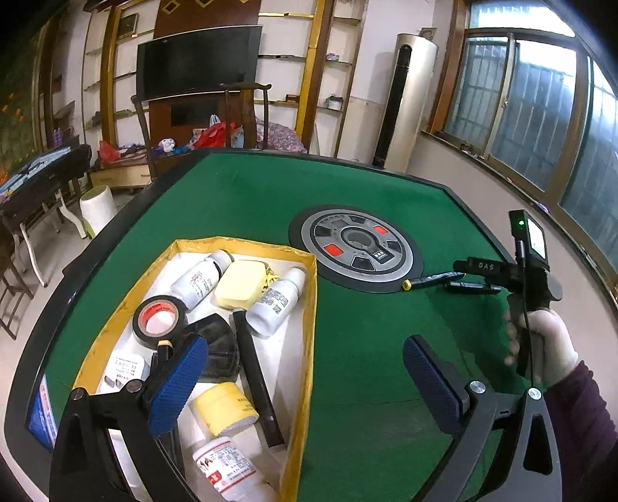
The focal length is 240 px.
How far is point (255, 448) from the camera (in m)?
0.145
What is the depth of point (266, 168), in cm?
58.3
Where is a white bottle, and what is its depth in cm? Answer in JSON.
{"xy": [267, 314], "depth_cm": 21.6}
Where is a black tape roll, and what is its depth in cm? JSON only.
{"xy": [153, 306], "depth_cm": 21.5}
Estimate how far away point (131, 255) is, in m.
0.285
